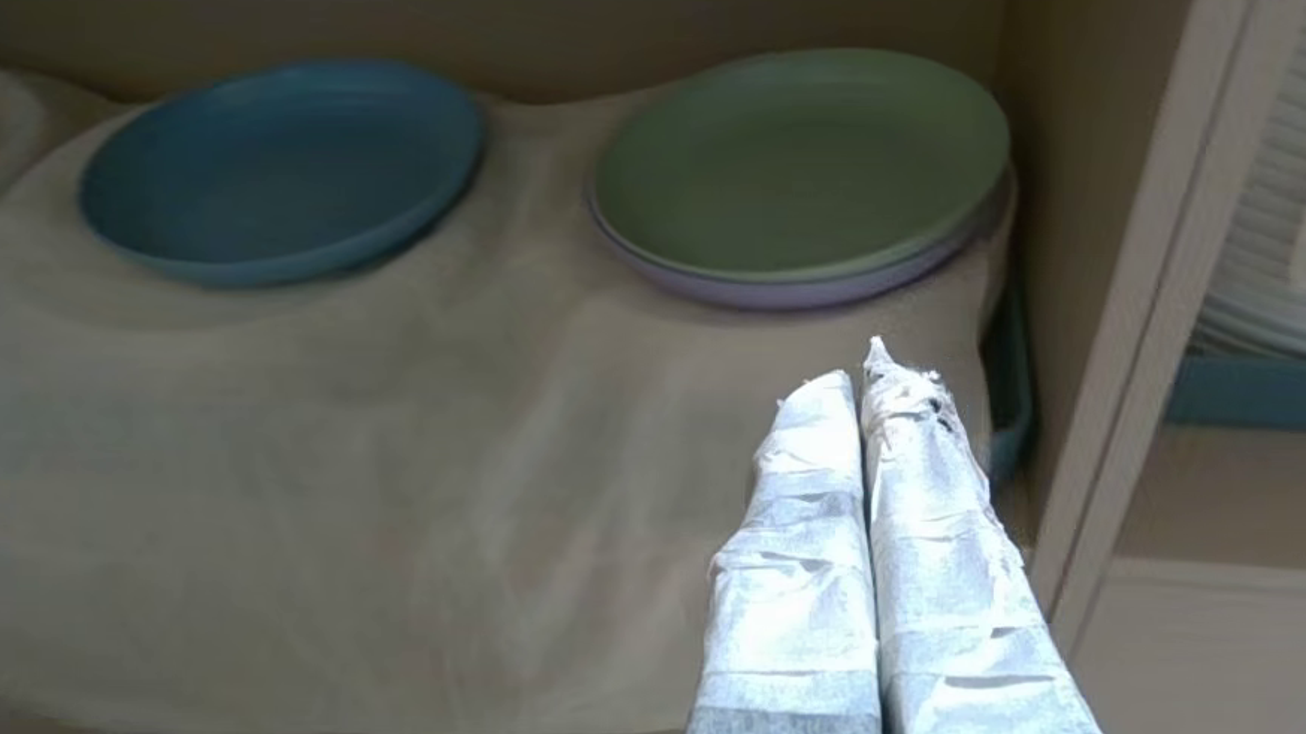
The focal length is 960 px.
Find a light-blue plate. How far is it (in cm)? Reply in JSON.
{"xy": [280, 177], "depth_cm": 52.1}
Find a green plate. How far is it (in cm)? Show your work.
Location: (818, 157)
Opposite edges: (592, 192), (1007, 140)
Span in the image = sqrt((1007 - 592)^2 + (192 - 140)^2) = 418 px
True span: about 19.7 cm
Depth = focal length * true span / span in the image = 960 * 19.7 / 418 = 45.2 cm
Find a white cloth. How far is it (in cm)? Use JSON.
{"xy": [320, 509], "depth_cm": 43.5}
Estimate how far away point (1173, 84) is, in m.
0.282
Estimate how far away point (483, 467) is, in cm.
41.6
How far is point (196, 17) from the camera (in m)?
0.639
